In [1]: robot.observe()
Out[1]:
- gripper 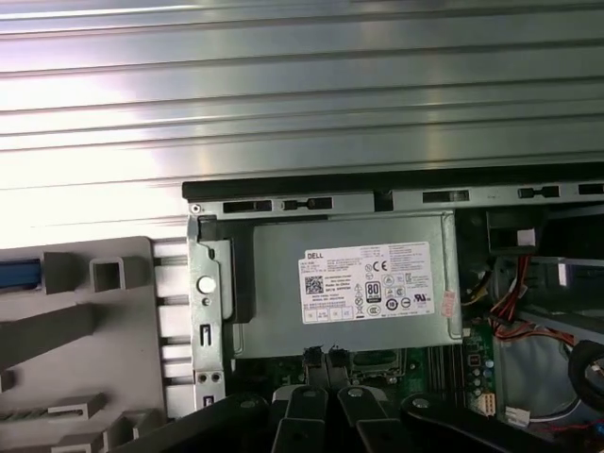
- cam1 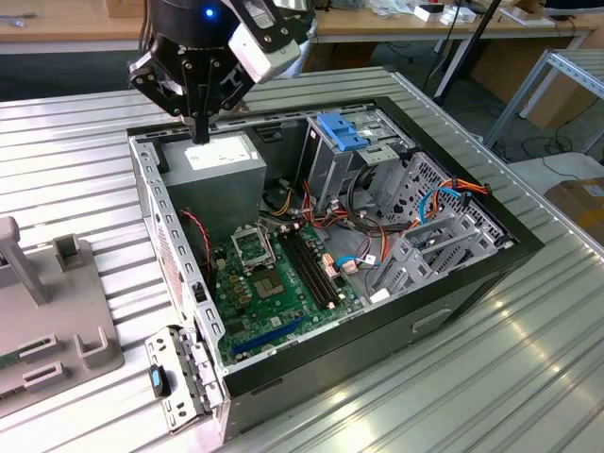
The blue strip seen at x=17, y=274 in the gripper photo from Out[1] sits 30 cm from the camera.
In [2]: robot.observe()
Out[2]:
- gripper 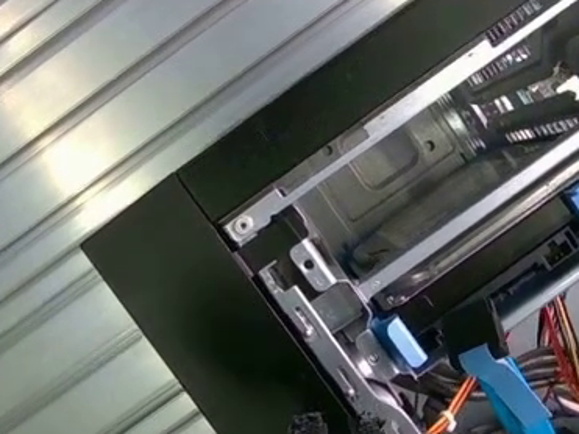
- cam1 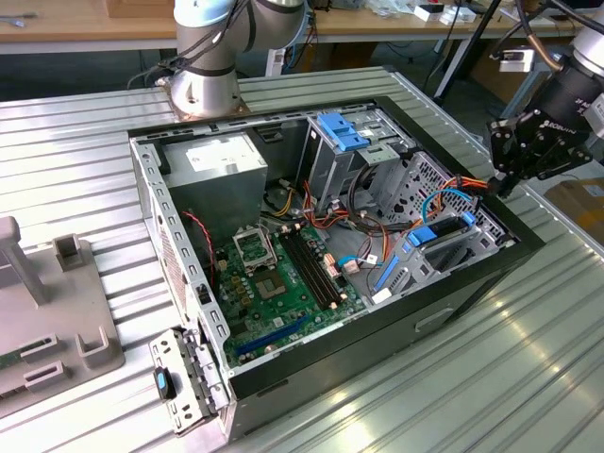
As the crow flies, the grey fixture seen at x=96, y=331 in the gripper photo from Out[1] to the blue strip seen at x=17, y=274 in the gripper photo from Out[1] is 9 cm.
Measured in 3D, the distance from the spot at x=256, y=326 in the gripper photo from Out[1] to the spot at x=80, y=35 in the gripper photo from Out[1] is 36 cm.
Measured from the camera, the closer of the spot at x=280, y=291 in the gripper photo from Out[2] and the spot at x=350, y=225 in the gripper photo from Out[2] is the spot at x=280, y=291 in the gripper photo from Out[2].
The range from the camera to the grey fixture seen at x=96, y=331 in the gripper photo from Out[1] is 36 cm.
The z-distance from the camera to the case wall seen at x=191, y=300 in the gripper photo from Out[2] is 18 cm.
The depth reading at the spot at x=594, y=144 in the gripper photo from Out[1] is 38 cm.
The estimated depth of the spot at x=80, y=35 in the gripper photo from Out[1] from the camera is 38 cm.
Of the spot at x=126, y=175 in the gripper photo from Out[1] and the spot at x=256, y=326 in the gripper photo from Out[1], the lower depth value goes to the spot at x=256, y=326 in the gripper photo from Out[1].
